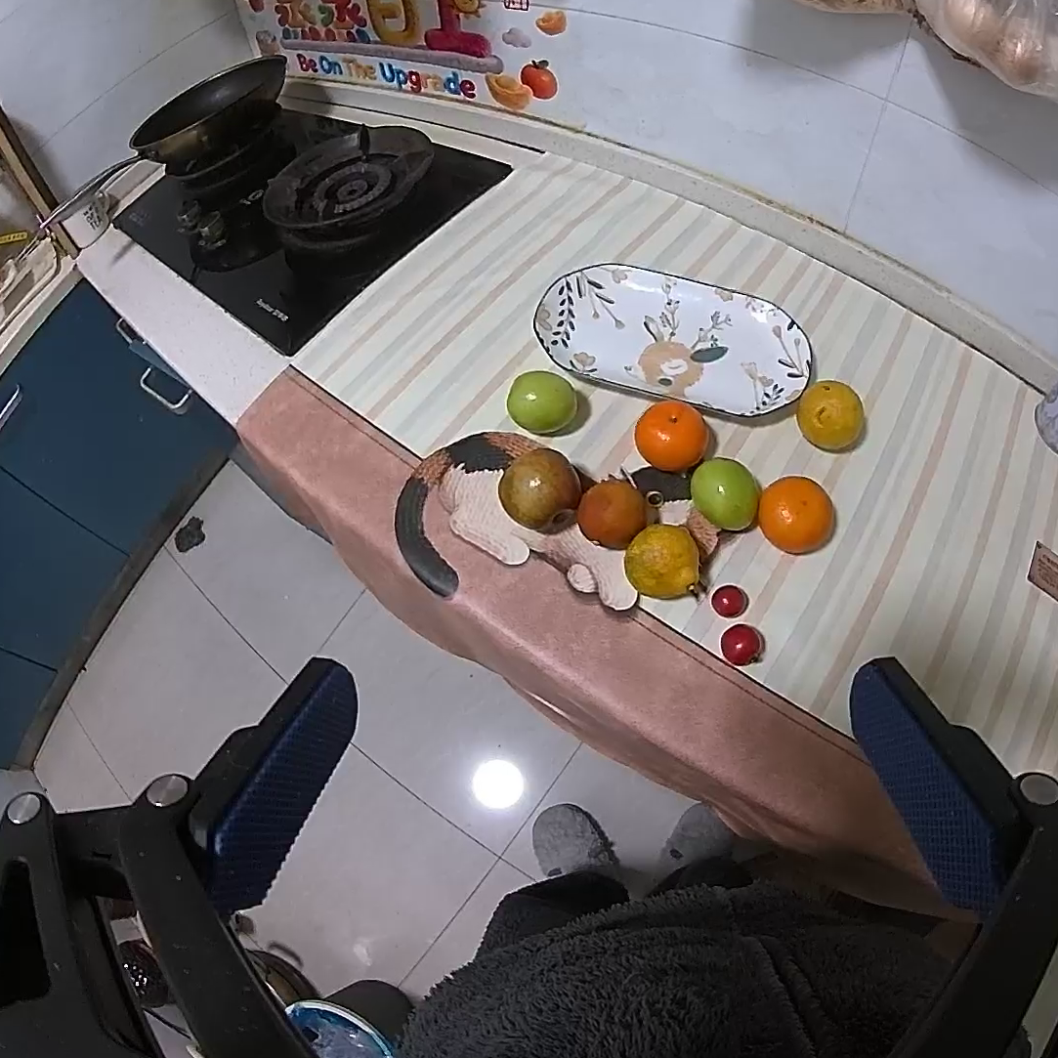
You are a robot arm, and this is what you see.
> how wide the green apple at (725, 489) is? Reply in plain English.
Looks like 0.064 m.
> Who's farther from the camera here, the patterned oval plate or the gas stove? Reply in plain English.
the gas stove
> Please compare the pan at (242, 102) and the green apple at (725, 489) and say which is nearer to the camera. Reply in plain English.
The green apple.
